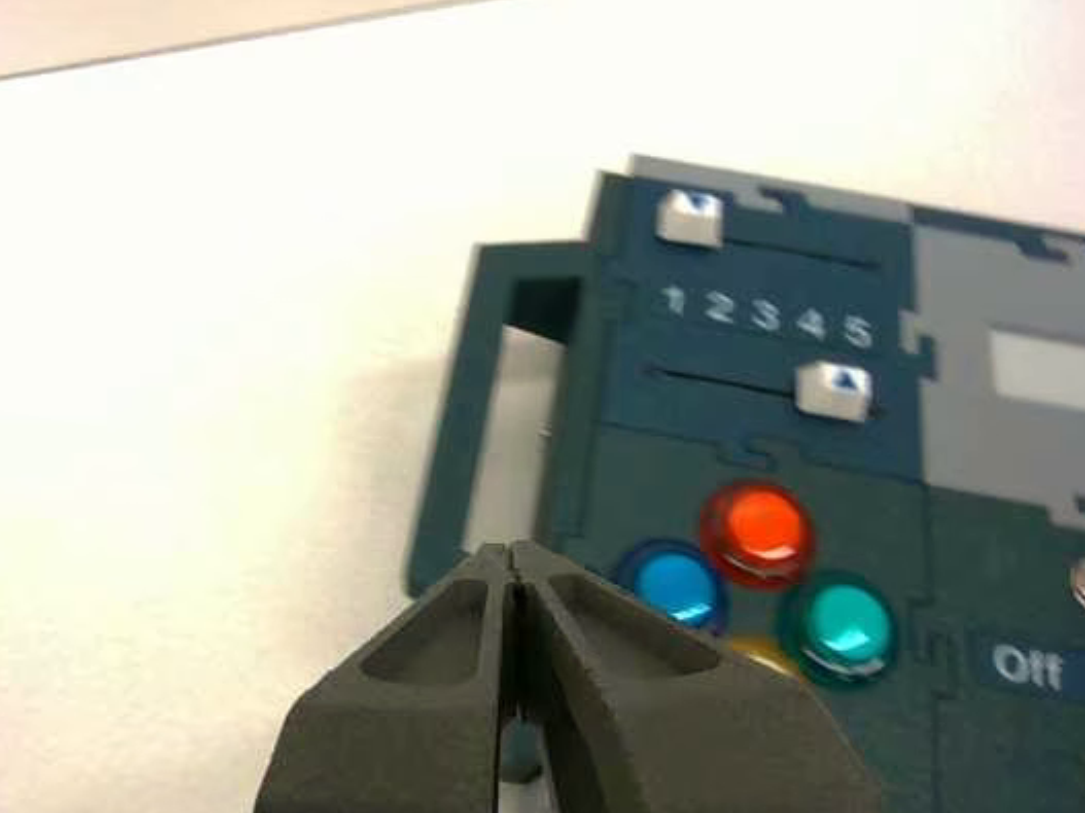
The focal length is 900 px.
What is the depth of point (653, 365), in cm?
28.2
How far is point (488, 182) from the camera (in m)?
0.42
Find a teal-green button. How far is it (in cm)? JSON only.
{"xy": [849, 630], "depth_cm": 23.8}
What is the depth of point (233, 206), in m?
0.41
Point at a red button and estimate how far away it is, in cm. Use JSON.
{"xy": [758, 544], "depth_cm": 24.8}
